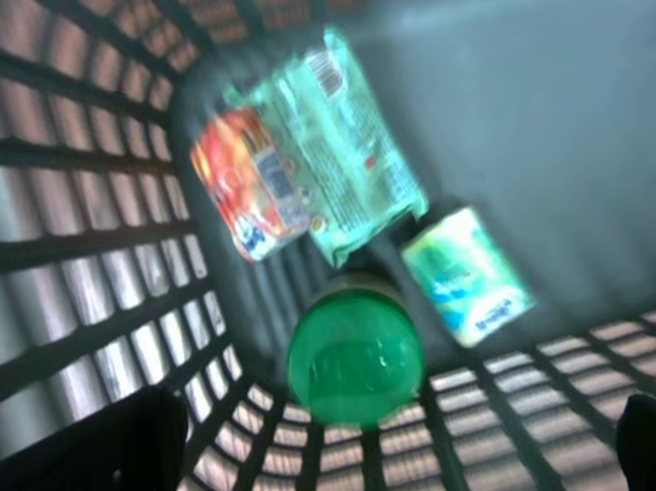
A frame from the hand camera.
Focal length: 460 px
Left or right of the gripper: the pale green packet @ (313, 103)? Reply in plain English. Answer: To grasp the pale green packet @ (313, 103), the jaws have to slide left.
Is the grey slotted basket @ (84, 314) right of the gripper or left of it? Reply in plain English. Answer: To grasp the grey slotted basket @ (84, 314), the jaws have to slide left.
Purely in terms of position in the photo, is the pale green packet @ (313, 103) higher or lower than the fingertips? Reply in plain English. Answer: In the photo, the pale green packet @ (313, 103) appears higher than the fingertips.
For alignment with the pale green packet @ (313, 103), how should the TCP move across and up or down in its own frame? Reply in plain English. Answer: In the tool frame, pointing the fingers straight at the pale green packet @ (313, 103) calls for a shift of 0.049 m left and 0.034 m up.
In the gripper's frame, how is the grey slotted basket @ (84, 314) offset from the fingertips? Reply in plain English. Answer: In the gripper's frame, the offset from the fingertips to the grey slotted basket @ (84, 314) is 0.120 m left, 0.026 m down and 0.075 m forward.
